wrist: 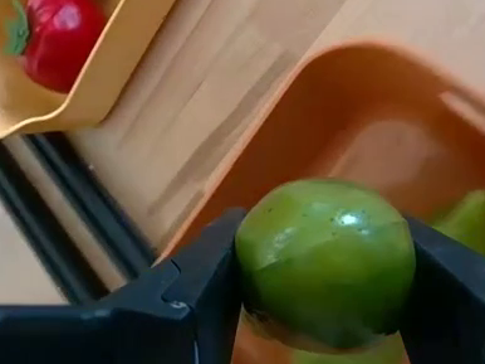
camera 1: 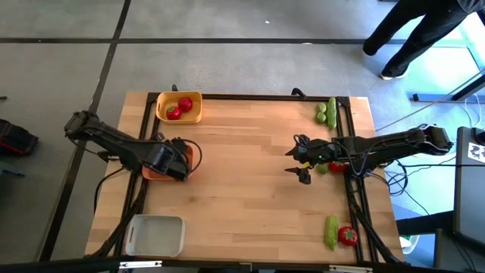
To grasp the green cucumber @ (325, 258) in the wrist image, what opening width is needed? 0.036 m
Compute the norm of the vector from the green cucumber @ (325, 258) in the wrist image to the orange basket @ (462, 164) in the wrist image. 0.167 m
